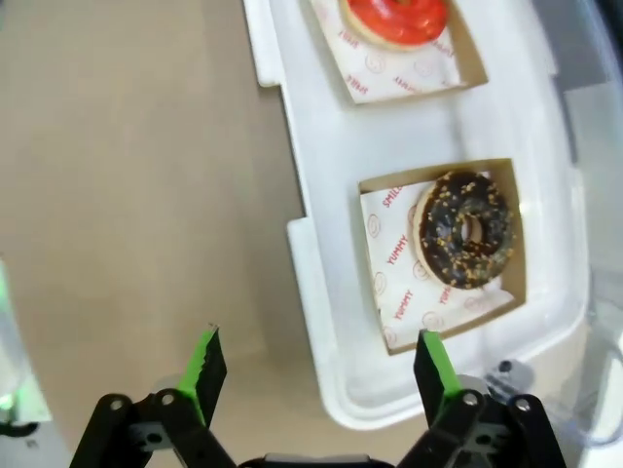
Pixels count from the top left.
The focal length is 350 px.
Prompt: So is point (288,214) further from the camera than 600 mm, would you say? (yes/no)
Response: no

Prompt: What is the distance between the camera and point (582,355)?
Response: 344 mm

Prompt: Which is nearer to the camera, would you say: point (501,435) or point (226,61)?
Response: point (501,435)

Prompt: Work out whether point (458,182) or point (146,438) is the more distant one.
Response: point (458,182)

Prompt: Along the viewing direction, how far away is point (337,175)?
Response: 257 mm

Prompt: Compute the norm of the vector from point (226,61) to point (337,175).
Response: 125 mm

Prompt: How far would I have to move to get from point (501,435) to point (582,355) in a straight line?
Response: 405 mm

